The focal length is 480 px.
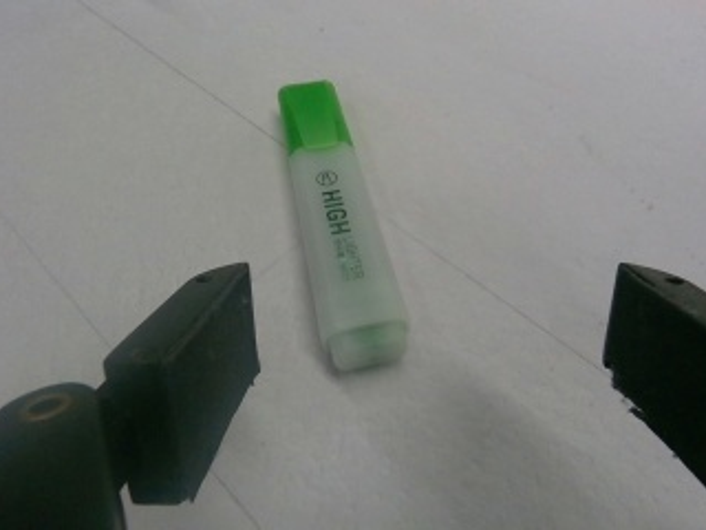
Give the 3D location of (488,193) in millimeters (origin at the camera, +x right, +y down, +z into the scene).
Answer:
(51, -27, 178)

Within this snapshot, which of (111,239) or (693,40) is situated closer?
(111,239)

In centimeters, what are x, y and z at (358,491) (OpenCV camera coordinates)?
(0.2, 5.8, 12.3)

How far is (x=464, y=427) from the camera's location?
13.0cm

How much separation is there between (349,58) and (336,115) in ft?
0.198

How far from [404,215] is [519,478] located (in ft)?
0.305

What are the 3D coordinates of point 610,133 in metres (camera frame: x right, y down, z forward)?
(0.108, -0.055, 0.194)

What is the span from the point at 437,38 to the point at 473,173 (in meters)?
0.094

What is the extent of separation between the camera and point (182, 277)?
0.162 meters

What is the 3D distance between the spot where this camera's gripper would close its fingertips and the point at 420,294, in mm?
43

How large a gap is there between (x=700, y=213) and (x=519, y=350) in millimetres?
95

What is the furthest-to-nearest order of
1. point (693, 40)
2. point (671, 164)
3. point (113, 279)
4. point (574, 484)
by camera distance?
point (693, 40) → point (671, 164) → point (113, 279) → point (574, 484)

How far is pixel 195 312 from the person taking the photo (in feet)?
0.257

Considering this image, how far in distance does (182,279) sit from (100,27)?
167mm

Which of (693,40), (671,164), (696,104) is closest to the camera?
(671,164)

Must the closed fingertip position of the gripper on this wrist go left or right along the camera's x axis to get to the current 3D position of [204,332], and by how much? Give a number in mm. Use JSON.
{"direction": "left", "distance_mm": 40}

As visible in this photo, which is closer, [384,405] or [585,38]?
[384,405]

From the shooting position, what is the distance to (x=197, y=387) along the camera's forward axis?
0.243 feet

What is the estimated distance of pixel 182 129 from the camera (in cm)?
20.2

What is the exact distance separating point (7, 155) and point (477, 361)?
0.195m

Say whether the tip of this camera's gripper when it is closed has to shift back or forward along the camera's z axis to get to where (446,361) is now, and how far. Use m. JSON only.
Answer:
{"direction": "forward", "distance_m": 0.030}

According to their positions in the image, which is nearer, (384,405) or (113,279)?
(384,405)

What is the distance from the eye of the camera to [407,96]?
0.693 feet

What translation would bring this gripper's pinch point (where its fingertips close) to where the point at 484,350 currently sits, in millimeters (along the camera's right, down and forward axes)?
(23, 19, 31)

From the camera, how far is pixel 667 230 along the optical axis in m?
0.165

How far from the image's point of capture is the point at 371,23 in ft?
0.807

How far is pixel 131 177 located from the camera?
0.188 meters
